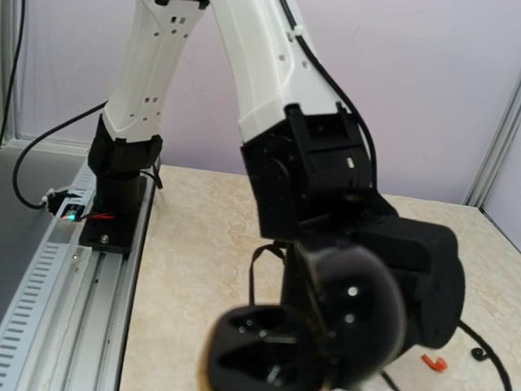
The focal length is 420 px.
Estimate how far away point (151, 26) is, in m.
0.384
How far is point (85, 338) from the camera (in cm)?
39.4
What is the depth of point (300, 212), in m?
0.255
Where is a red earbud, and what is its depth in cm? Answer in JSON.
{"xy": [435, 366], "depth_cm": 44.6}
